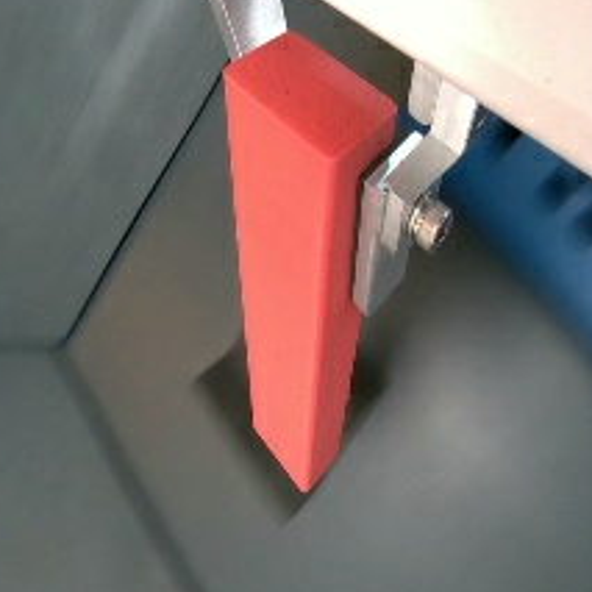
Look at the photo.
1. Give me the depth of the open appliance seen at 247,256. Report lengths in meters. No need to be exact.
I don't see any open appliance in this image.
2. Point to the long red-orange rectangular block.
304,270
